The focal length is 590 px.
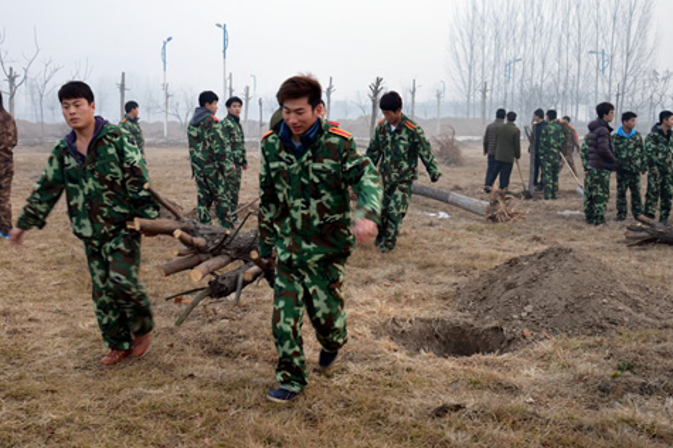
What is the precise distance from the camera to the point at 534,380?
3682 millimetres

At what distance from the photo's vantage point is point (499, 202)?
33.0 ft

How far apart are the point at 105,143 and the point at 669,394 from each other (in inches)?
141

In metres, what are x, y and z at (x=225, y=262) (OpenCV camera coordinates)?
(-0.76, 0.27, 3.99)

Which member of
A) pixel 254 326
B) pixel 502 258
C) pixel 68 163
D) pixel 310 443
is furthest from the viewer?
pixel 502 258

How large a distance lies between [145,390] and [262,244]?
112 cm

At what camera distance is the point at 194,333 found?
452cm

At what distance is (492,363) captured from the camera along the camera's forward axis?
158 inches

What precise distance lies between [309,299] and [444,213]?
26.0 feet

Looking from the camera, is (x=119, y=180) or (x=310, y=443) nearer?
(x=310, y=443)

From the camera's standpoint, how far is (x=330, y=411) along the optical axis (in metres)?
3.24

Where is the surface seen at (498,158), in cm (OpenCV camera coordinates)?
(320, -131, 1197)

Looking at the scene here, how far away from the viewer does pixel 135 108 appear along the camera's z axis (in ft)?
35.9

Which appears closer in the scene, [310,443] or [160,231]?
[310,443]

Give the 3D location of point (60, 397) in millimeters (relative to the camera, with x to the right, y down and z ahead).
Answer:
(-1622, 1020, 3373)

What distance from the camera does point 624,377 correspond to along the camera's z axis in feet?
12.0

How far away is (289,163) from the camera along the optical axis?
10.6 ft

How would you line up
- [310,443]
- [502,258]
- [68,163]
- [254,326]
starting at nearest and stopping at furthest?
1. [310,443]
2. [68,163]
3. [254,326]
4. [502,258]

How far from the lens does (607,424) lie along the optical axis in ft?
10.1

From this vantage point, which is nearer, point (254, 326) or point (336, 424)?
point (336, 424)

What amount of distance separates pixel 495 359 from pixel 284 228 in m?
1.79

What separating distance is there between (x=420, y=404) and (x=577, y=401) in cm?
89

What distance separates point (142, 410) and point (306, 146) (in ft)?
5.68
